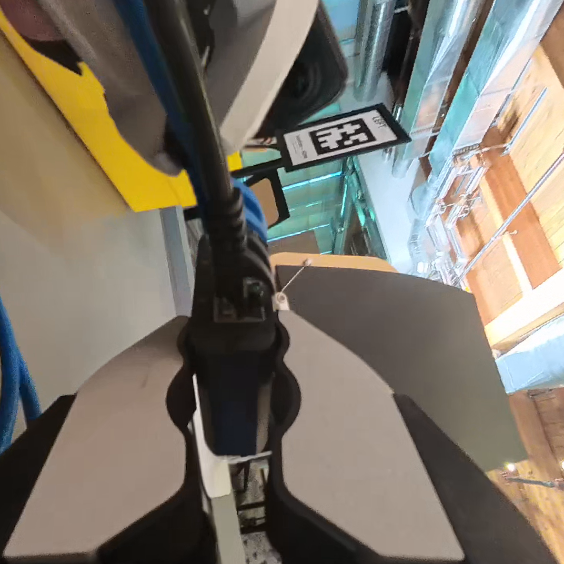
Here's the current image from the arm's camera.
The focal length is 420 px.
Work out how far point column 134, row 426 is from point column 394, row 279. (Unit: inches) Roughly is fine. approx. 23 inches
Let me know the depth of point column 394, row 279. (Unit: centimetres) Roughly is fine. approx. 64 centimetres
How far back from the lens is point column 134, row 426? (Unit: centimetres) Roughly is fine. approx. 8 centimetres
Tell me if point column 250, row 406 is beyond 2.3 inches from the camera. yes
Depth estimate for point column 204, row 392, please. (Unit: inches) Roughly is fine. approx. 4 inches
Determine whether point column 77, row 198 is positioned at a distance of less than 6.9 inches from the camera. no
